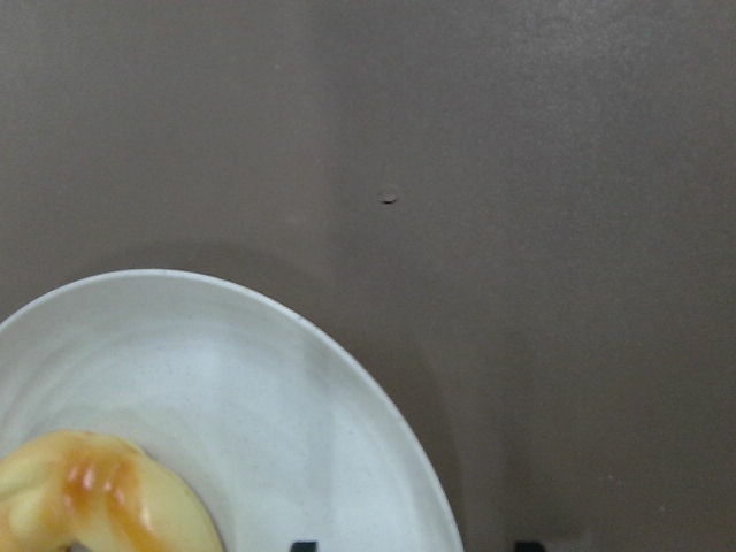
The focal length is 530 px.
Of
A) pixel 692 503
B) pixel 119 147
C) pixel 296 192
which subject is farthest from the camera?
pixel 119 147

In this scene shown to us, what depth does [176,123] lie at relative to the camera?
0.653 feet

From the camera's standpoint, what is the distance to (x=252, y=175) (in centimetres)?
19.0

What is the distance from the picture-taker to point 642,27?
15.7 centimetres

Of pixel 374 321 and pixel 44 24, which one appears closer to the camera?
pixel 374 321

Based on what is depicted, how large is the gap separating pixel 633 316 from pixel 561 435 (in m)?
0.041

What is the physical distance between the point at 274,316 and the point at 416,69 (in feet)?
0.308

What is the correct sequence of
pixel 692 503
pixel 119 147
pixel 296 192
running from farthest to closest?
pixel 119 147, pixel 296 192, pixel 692 503

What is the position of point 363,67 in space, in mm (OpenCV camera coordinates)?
(-2, -70, 180)

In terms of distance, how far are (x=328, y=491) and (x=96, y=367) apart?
0.099 metres

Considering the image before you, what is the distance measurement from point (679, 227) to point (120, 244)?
191 millimetres

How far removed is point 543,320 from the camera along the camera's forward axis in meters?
0.161

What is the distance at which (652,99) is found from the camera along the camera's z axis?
0.156 m

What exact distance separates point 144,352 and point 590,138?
16.6cm

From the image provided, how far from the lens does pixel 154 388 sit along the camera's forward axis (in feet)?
0.629

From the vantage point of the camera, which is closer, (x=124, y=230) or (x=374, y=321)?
(x=374, y=321)

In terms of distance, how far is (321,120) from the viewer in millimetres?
183

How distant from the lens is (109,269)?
20.5cm

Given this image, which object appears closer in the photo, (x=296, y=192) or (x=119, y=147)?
(x=296, y=192)

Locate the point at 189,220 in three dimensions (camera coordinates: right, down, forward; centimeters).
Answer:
(-6.6, -2.0, 19.6)

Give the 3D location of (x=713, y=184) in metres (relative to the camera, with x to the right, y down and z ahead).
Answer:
(0.098, -0.025, 0.150)

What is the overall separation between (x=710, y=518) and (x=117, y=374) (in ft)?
0.644

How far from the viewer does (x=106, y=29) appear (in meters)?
0.209
